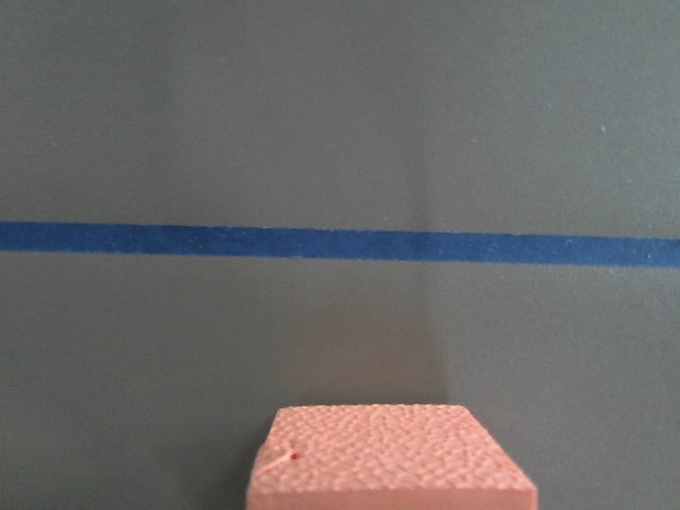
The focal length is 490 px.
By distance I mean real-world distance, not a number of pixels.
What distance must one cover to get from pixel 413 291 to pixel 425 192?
3.4cm

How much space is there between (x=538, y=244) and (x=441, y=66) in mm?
69

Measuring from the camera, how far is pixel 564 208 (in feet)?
0.548

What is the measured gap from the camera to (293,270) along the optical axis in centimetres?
16.6

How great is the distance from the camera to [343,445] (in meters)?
0.123

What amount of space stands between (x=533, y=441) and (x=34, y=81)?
0.684 ft

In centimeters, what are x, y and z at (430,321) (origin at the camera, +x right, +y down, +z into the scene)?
(3.1, 2.2, 16.6)

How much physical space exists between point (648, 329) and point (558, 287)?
34mm

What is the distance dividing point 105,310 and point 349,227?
0.087 metres

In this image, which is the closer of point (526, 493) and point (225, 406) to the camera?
point (526, 493)

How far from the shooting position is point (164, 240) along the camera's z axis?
0.166 metres

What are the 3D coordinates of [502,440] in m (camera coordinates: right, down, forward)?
(0.054, 0.062, 0.166)

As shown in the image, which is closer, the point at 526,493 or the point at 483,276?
the point at 526,493

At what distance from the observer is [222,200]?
0.166 meters

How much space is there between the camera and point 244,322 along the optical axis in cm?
16.6

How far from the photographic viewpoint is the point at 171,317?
6.53 inches

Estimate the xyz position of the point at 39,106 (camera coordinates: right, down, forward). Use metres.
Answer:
(-0.102, -0.051, 0.167)

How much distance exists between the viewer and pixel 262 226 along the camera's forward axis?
6.55 inches

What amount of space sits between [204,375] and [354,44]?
0.403ft

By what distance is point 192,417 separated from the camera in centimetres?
16.6
